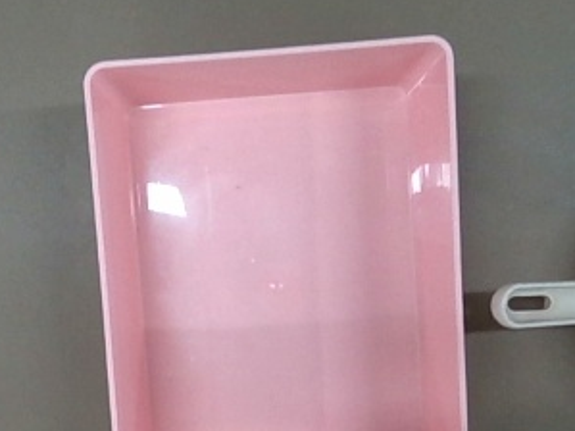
* **the bin near column 279, row 293 depth (from camera):** 596 millimeters
* **point column 420, row 141 distance from lens:** 578 millimeters
* **nearer the camera, point column 327, row 60 or point column 452, row 43:** Point column 327, row 60
* **distance between the bin near column 279, row 293 and point column 327, row 60:** 182 millimeters
* **farther of point column 537, row 329 and point column 322, row 56:** Point column 537, row 329
* **3D distance between point column 322, row 56 and point column 452, row 43:** 141 millimeters
* **point column 568, row 104 camera distance:** 617 millimeters
* **point column 449, row 283 depth (from camera):** 516 millimeters
